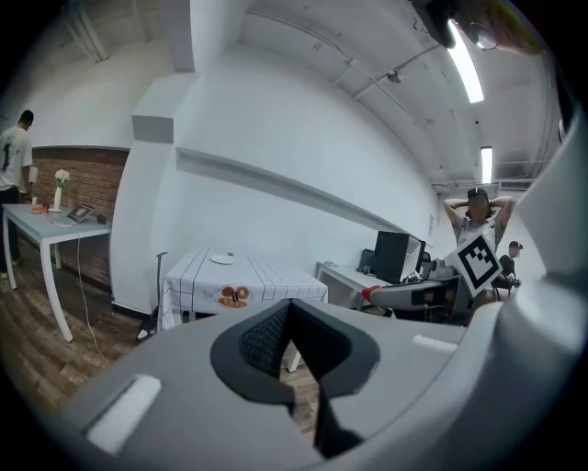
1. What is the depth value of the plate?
0.782 metres
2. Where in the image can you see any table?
(x=247, y=277)
